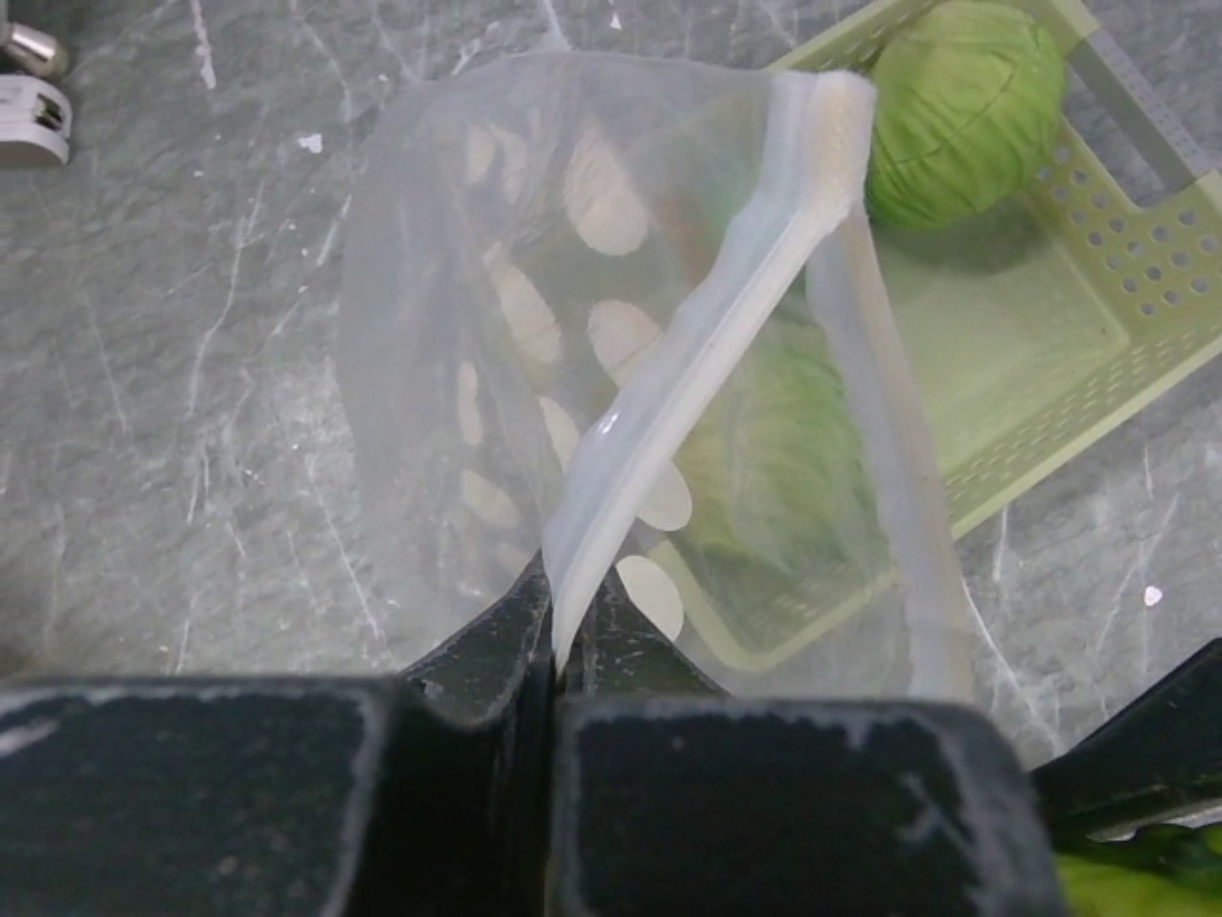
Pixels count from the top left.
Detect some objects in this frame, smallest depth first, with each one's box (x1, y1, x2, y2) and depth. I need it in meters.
- green cabbage: [867, 0, 1065, 227]; 0.309 m
- green plastic basket: [773, 0, 1222, 537]; 0.395 m

